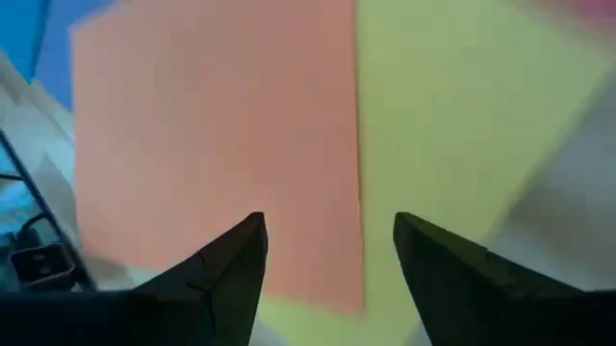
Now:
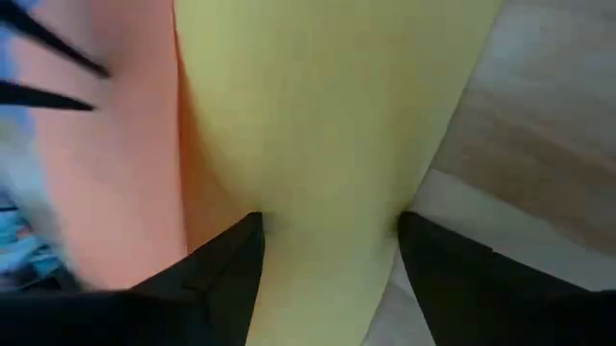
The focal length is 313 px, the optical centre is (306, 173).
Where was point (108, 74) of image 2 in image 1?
moved
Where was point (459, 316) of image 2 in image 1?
on the gripper
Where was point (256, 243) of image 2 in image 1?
on the gripper
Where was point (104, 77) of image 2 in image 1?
moved
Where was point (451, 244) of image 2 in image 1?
on the gripper
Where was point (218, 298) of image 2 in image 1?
on the gripper
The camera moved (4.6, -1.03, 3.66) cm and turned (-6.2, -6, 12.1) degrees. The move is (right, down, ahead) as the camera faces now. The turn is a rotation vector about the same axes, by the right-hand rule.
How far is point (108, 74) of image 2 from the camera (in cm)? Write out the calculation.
In image 1: it moved, so can't triangulate
Depth ~ 19.8 cm
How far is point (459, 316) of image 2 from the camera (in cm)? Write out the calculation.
In image 1: it moves with the camera, so can't triangulate
Depth ~ 7.1 cm
